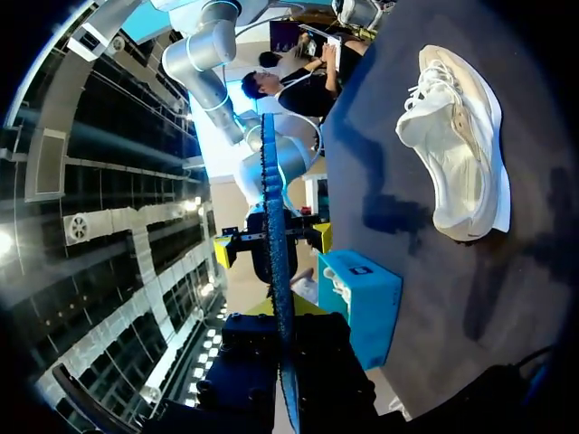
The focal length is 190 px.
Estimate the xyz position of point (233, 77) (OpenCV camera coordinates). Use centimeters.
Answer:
(-70.1, -187.7, 189.8)

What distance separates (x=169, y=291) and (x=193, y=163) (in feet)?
13.392

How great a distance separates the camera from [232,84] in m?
1.383

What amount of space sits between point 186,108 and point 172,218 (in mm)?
3685

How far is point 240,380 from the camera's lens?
0.049 m

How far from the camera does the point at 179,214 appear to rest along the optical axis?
5348 mm

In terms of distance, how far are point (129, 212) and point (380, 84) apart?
4.972 metres

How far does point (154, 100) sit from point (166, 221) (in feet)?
11.796

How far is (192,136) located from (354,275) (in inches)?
273.99

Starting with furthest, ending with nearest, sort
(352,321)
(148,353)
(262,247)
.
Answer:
(148,353) → (352,321) → (262,247)

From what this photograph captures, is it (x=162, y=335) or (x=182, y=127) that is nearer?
(x=162, y=335)

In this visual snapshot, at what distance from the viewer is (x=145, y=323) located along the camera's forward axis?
10.821ft

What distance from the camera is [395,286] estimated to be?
0.385 m

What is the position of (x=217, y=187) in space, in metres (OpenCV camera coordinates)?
(-0.887, -0.428, 2.283)

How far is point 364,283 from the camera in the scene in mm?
399

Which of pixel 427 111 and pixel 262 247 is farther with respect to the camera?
pixel 262 247

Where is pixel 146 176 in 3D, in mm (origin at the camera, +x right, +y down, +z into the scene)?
(-3710, -1171, 3911)

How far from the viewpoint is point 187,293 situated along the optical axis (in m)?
5.332

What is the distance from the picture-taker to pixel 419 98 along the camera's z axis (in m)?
0.163

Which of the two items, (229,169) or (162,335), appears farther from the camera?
(162,335)

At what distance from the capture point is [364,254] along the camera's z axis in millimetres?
609

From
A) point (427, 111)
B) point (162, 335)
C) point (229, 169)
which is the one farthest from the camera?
point (162, 335)

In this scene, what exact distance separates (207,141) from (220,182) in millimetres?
620
